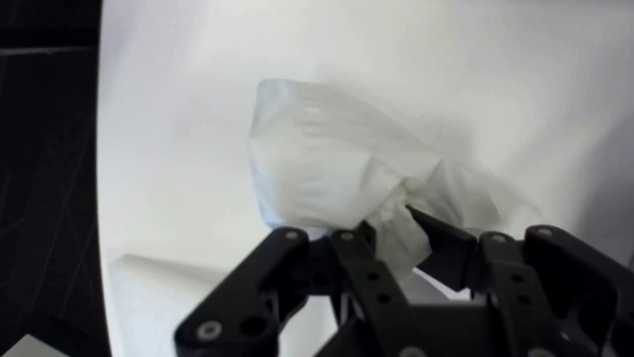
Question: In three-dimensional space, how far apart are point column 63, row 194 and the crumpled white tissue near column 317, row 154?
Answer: about 121.3 cm

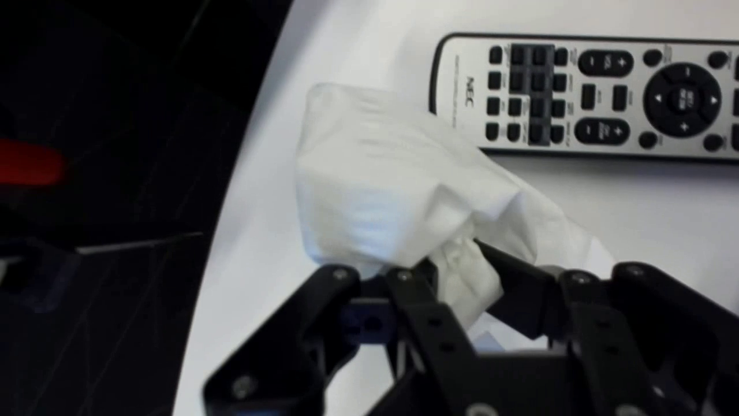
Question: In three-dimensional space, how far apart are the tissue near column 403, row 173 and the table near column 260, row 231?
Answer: about 9.3 cm

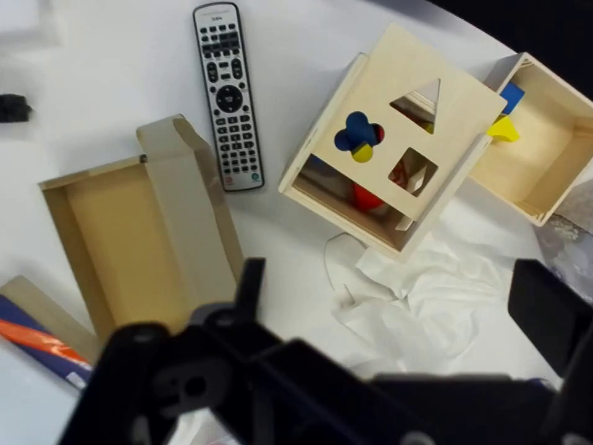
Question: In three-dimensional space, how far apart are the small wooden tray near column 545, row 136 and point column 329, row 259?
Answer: about 29.5 cm

